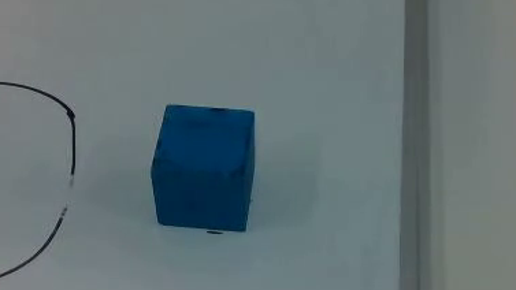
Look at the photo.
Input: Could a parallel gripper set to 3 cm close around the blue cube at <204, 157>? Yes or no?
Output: No
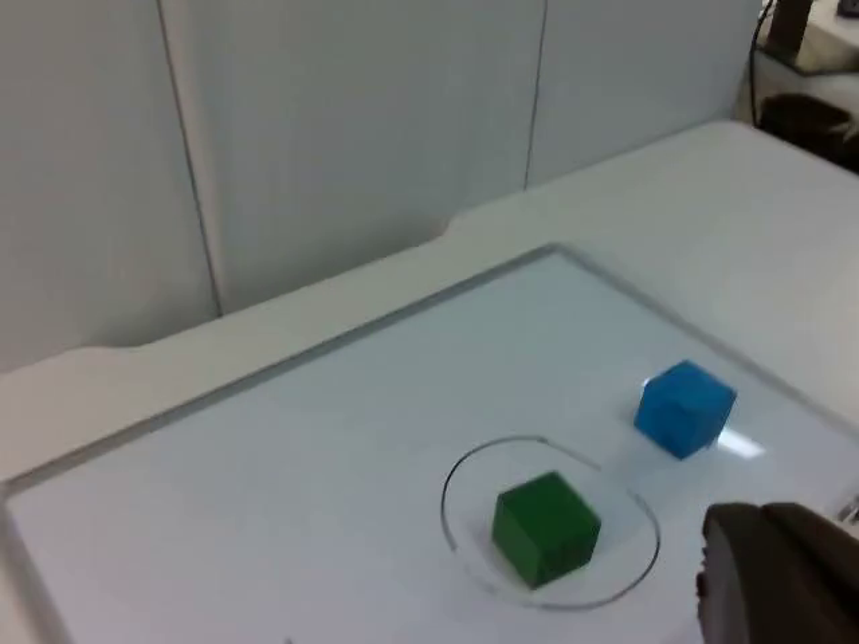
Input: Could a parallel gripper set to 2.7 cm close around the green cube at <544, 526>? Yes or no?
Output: No
